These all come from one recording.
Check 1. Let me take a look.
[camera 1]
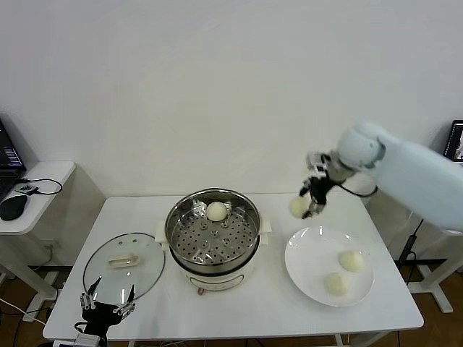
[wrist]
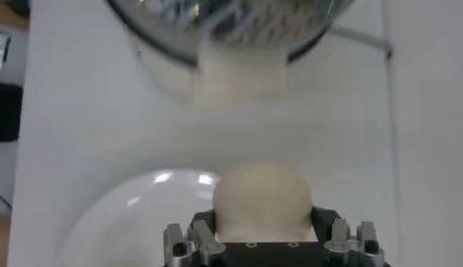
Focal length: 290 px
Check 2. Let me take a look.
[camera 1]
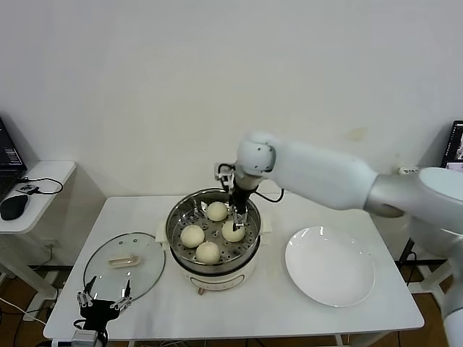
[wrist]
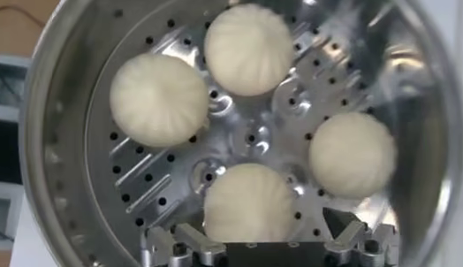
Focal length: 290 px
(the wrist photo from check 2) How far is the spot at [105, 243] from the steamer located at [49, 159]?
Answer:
~8 centimeters
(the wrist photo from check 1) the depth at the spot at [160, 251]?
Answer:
~41 centimeters
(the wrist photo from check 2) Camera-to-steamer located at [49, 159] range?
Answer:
~19 centimeters
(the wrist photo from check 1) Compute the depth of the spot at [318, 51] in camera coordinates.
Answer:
~51 centimeters
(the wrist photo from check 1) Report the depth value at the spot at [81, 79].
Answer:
~45 centimeters
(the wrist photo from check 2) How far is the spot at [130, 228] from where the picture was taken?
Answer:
~24 centimeters
